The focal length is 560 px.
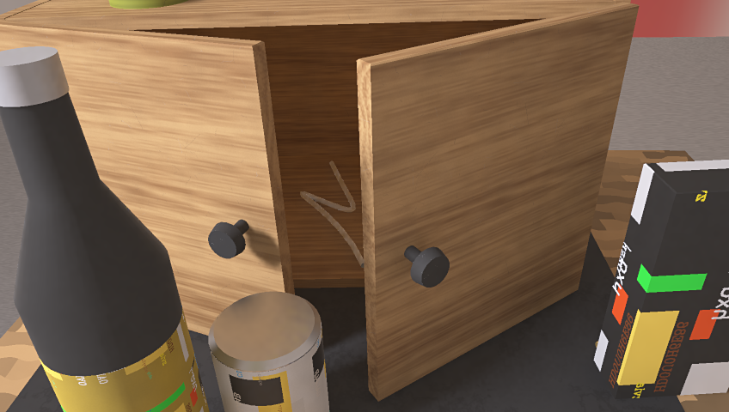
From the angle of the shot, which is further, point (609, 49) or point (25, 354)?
point (25, 354)

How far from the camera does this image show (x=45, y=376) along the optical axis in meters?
0.478

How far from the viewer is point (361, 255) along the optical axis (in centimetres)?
59.6

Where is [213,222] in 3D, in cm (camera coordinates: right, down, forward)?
(-11.7, 1.3, 43.3)

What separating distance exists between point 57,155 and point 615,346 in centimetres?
40.2

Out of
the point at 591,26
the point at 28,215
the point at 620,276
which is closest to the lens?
the point at 28,215

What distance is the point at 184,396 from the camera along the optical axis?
1.059ft

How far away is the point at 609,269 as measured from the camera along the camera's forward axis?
0.582m

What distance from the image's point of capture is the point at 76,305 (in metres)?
0.261

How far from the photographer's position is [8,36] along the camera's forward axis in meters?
0.418

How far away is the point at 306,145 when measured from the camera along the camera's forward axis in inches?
31.65

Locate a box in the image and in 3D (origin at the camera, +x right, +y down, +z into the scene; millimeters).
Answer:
(671, 287), at (211, 56, 382)

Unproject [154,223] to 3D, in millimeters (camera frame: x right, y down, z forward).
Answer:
(-174, 15, 461)

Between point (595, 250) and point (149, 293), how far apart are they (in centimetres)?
49.0

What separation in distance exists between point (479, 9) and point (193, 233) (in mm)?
285

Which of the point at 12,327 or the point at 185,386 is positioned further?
the point at 12,327

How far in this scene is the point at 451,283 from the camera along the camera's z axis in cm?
42.9

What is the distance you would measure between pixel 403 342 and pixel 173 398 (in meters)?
0.178
